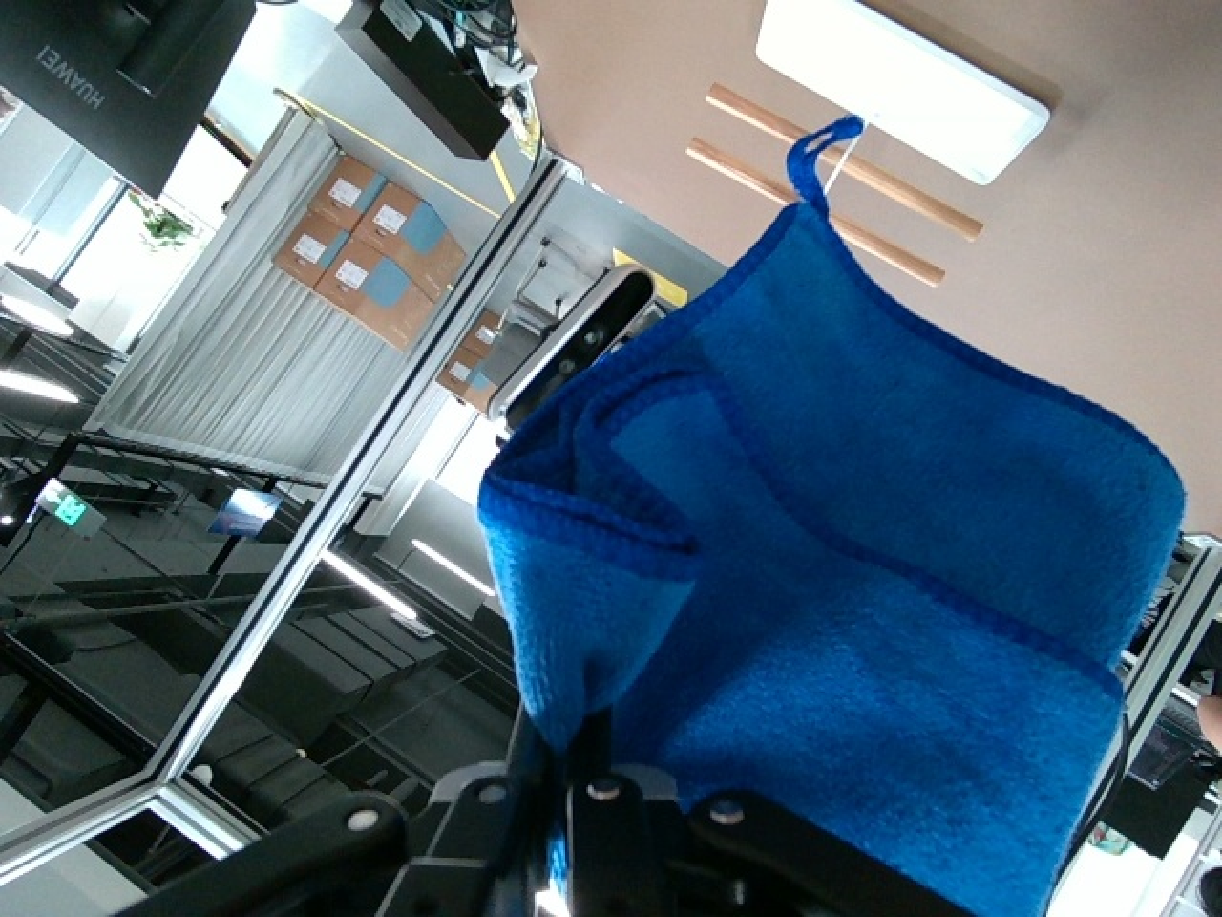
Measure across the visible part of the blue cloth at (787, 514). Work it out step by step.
True size ≈ 14.1 cm
Edges: (620, 352), (1083, 802)
Apparent size = √((1083 - 620)² + (802 - 352)²) = 646 px
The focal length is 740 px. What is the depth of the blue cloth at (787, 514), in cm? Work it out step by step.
Distance = focal length · true size / apparent size = 740 · 14.1 / 646 = 16.2 cm
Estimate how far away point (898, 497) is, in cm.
18.7
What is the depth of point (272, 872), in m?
0.097
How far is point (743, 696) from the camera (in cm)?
15.5
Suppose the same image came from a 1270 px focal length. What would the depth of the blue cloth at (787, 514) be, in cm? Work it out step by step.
Distance = focal length · true size / apparent size = 1270 · 14.1 / 646 = 27.7 cm
